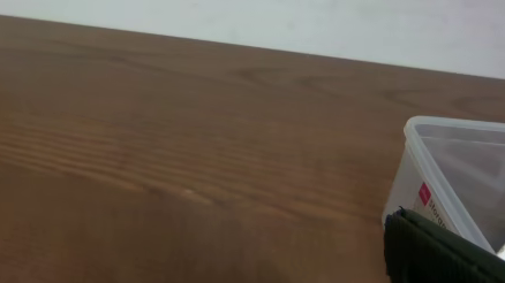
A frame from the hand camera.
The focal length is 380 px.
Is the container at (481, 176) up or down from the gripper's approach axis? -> down
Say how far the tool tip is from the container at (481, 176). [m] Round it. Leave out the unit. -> 0.31
